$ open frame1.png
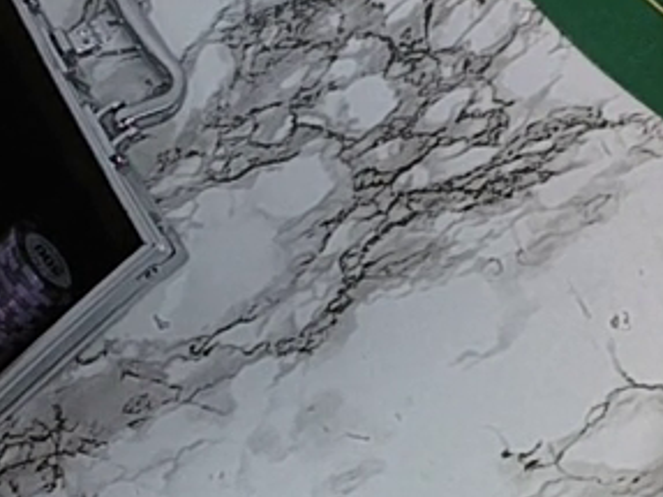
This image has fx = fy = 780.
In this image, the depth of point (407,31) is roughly 31 cm.
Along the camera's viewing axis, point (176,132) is 33 cm out.
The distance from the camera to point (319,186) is 31 cm.
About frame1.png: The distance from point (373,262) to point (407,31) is 9 cm.
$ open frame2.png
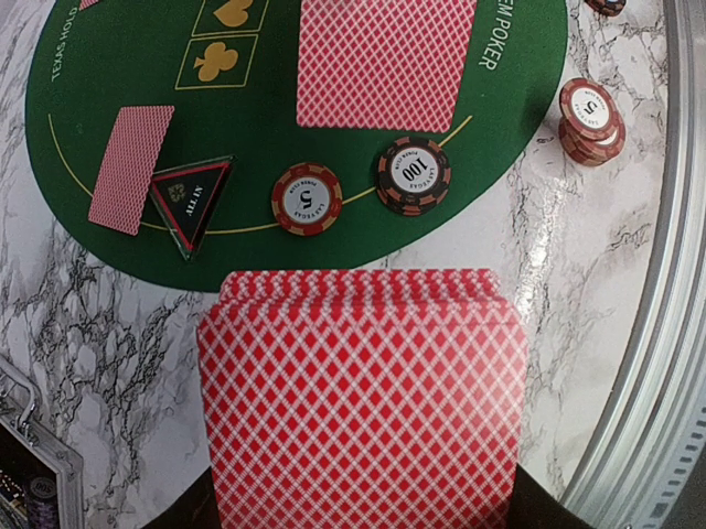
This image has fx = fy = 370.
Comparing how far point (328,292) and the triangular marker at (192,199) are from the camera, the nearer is point (328,292).
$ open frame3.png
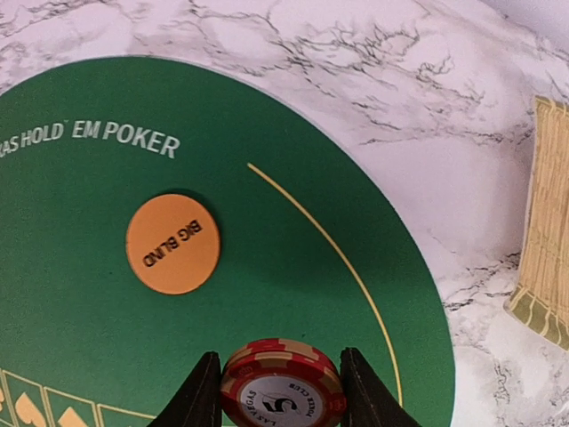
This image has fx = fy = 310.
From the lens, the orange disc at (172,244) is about 14 cm away.
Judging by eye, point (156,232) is 14 cm from the camera.
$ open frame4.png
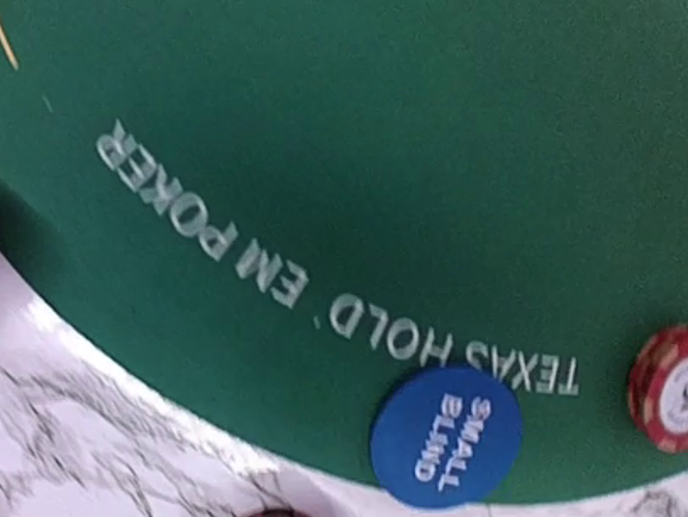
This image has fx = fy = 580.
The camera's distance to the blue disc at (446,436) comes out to 17 cm.
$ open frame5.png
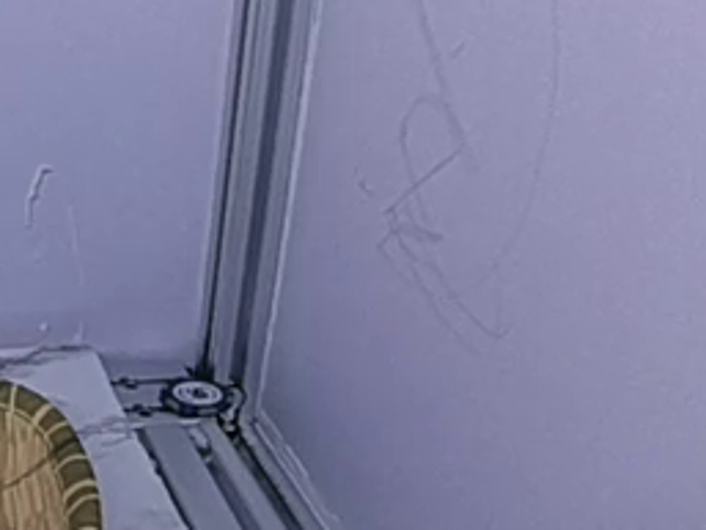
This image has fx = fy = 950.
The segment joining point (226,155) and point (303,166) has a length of 5 cm.
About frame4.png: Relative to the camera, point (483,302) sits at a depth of 17 cm.
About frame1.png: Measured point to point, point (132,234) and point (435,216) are 11 cm apart.
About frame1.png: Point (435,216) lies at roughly 29 cm from the camera.
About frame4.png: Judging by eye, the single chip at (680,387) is 17 cm from the camera.
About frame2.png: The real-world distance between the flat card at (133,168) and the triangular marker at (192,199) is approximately 5 cm.
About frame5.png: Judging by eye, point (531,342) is 31 cm from the camera.
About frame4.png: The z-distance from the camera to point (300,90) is 16 cm.
